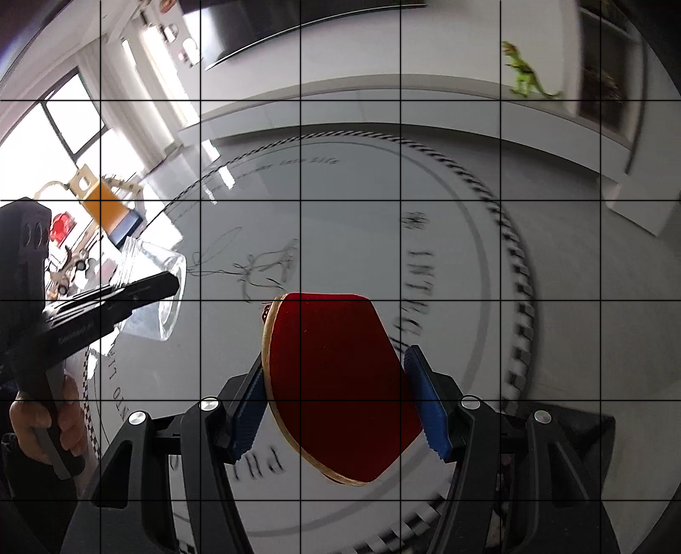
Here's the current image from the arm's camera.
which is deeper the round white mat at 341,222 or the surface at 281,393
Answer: round white mat at 341,222
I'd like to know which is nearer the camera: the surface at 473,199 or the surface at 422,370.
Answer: surface at 422,370
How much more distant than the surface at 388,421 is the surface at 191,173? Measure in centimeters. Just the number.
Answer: 181.1
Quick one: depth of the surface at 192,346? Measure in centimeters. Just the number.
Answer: 28.0
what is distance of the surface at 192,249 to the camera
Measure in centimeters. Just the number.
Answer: 39.5
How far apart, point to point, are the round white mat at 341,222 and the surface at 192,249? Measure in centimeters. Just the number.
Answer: 26.4
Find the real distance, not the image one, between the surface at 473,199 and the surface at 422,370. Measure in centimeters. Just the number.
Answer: 30.1
